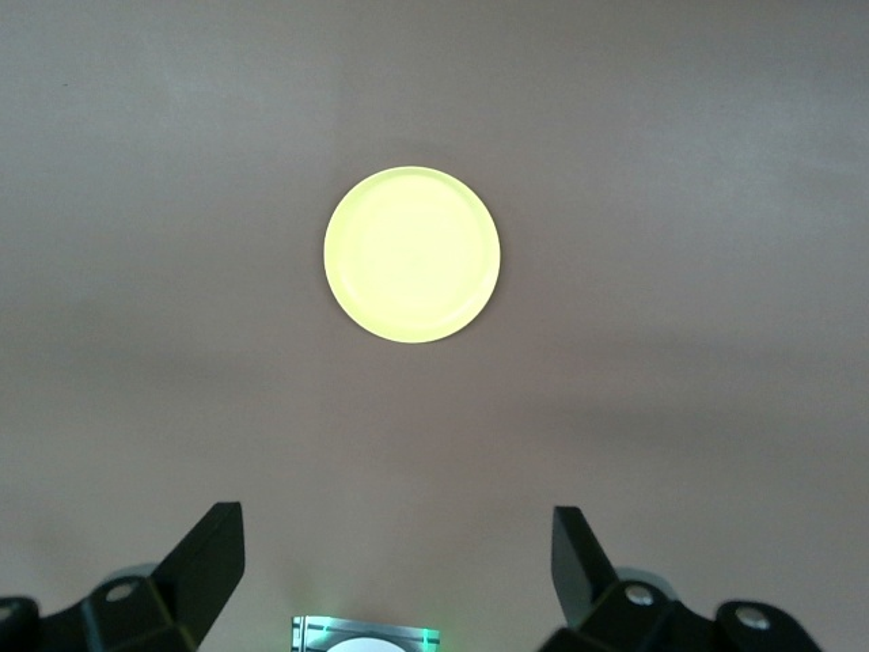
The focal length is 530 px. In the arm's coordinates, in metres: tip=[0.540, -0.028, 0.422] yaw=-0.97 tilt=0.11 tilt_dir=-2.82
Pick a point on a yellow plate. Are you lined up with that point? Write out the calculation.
Yellow plate: pixel (412, 250)
Spot straight below the gripper: (435, 297)
Error right in the picture ~ -0.025 m
Error up in the picture ~ 0.051 m
Picture right, in the arm's axes = (cos(yaw), sin(yaw)) = (cos(-0.97), sin(-0.97)) = (0.565, -0.825)
Picture up, in the arm's axes = (-sin(yaw), cos(yaw)) = (0.825, 0.565)
Move = error right * picture right + error up * picture up = -0.025 * (0.565, -0.825) + 0.051 * (0.825, 0.565) = (0.028, 0.049) m
New position = tip + move = (0.540, -0.028) + (0.028, 0.049) = (0.568, 0.021) m
Distance to move = sqrt(0.028**2 + 0.049**2) = 0.056 m
Lined up (within 0.02 m)? 0.056 >= 0.02, so no
